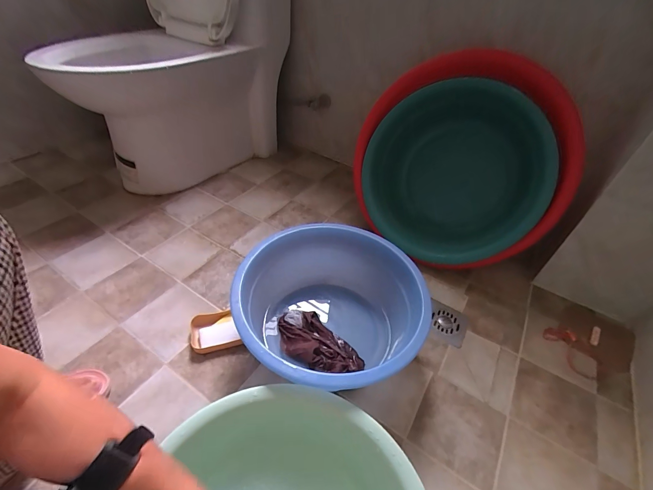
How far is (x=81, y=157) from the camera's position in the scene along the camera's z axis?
111.2 centimetres

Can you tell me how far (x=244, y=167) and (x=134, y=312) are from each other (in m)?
0.617

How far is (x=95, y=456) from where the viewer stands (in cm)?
29.1

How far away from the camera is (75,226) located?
34.44 inches

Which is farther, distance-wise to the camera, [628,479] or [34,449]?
[628,479]

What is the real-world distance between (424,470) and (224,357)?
1.365 ft

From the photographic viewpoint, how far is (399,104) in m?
0.841

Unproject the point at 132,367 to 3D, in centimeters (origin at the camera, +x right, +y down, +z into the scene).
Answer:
(-37.9, 23.8, 60.9)

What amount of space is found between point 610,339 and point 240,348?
2.763 feet

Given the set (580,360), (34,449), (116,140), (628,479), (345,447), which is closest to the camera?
(34,449)

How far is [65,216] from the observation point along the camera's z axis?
90.0 cm

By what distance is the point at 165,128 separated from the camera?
2.879 ft

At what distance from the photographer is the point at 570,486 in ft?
1.696

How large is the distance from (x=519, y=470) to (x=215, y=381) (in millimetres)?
559

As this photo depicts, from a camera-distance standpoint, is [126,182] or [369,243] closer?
[369,243]

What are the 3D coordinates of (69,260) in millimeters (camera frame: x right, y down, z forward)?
(-642, 38, 778)

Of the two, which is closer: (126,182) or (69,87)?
(69,87)

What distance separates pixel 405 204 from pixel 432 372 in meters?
0.609

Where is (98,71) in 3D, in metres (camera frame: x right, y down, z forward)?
(-0.522, -0.397, 0.716)

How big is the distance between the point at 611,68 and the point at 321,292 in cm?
84.3

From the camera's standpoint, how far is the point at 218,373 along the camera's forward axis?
2.023 feet

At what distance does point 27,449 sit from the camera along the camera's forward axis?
27.1 cm

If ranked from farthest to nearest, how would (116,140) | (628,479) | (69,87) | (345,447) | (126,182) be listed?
1. (126,182)
2. (116,140)
3. (69,87)
4. (628,479)
5. (345,447)
